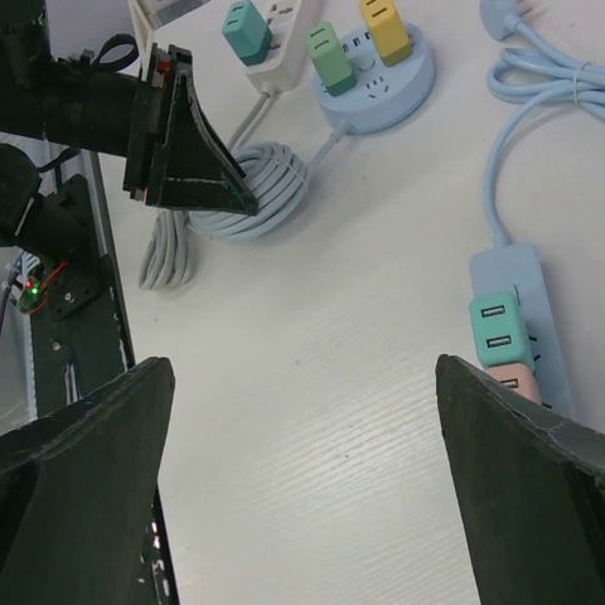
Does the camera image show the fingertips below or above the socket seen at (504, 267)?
In the camera image, the fingertips are below the socket seen at (504, 267).
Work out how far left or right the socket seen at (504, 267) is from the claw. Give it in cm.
12.9 cm right, more or less.
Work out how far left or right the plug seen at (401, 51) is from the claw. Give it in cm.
8.0 cm right, more or less.
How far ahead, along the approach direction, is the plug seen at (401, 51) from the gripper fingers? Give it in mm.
Around 372 mm forward.
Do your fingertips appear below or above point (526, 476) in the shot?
In the shot, the fingertips are above point (526, 476).
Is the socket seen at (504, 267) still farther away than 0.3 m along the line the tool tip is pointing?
no
